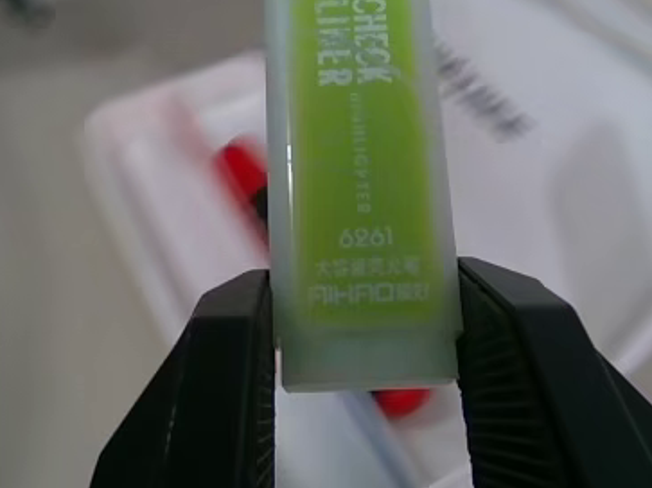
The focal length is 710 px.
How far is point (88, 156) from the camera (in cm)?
29.8
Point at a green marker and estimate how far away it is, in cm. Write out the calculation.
Location: (360, 69)
Edge pixels: (269, 98), (434, 88)
Apparent size = √((434 − 269)² + (98 − 88)²) = 165 px
True size ≈ 2.3 cm
Distance from the camera = focal length × true size ÷ apparent size = 710 × 2.3 ÷ 165 = 9.9 cm
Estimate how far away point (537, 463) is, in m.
0.065
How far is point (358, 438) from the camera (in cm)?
20.8
